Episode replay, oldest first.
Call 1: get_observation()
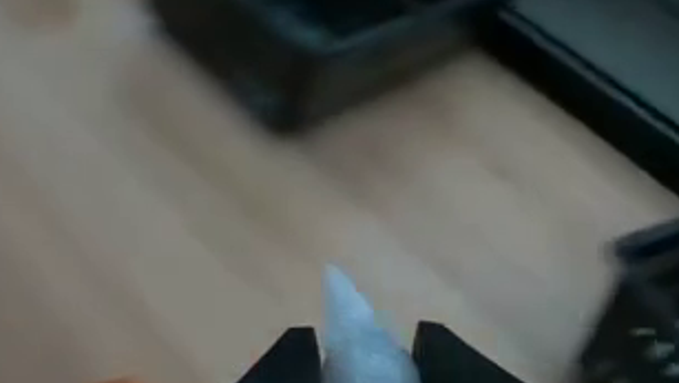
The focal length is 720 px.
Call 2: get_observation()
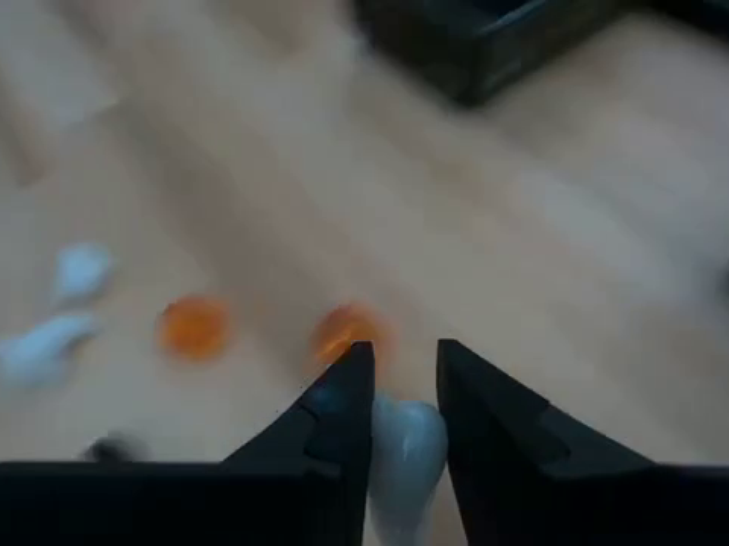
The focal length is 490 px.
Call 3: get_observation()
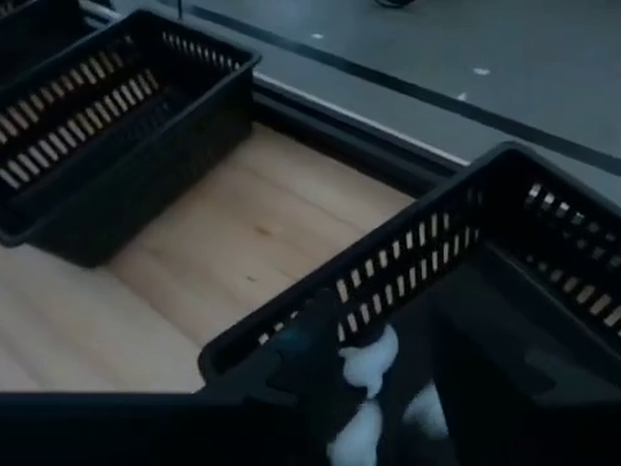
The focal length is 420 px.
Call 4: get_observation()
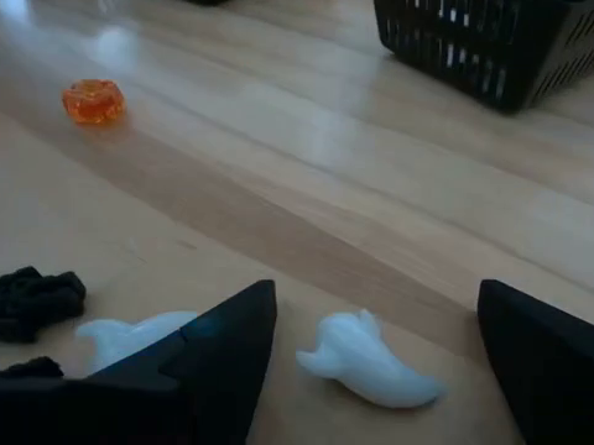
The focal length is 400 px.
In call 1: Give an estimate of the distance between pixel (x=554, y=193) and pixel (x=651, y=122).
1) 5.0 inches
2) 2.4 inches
2
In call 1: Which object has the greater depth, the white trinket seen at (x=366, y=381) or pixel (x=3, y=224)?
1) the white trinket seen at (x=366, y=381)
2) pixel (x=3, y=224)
2
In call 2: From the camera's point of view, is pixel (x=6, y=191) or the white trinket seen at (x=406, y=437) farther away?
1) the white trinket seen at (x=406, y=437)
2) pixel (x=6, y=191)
2
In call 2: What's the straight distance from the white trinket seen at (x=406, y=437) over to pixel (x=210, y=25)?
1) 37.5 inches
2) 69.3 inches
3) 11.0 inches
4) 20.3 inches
3
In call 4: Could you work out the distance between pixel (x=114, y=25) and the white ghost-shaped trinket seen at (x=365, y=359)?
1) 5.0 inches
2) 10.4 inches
2
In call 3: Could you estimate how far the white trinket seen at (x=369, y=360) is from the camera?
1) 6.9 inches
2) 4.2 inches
1
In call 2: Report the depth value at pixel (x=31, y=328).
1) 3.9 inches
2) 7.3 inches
2
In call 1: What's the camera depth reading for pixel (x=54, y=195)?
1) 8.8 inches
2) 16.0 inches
1
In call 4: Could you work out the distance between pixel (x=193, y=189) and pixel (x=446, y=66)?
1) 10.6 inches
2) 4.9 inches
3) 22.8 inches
2
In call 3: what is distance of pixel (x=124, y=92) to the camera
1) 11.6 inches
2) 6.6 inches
1
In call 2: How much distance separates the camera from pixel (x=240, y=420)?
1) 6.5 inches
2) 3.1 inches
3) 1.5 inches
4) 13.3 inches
1
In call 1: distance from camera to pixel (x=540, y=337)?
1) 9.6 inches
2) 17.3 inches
1
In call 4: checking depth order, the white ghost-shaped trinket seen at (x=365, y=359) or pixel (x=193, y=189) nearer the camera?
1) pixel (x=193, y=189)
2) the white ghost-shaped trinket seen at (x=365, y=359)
2
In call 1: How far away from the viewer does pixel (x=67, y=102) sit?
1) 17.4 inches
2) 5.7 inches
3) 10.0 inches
3
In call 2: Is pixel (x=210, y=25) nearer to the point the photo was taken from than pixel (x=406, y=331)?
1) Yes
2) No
2
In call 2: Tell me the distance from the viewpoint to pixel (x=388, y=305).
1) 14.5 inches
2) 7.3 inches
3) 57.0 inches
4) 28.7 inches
2
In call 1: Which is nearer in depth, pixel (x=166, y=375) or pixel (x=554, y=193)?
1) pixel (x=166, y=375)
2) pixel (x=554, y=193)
1
